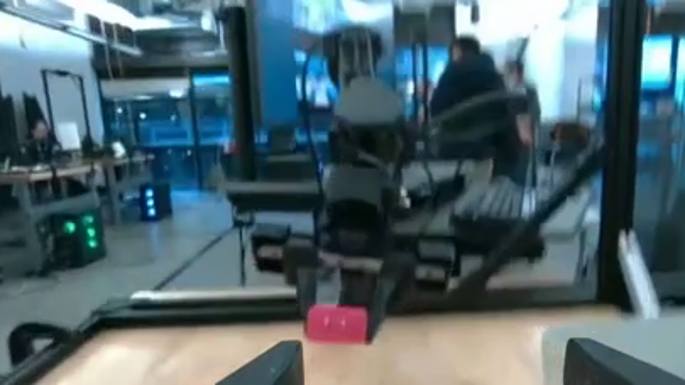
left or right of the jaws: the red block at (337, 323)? Left
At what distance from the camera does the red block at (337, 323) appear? Approximately 42.9 centimetres
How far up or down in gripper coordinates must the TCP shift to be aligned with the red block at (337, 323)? 13.6 centimetres down
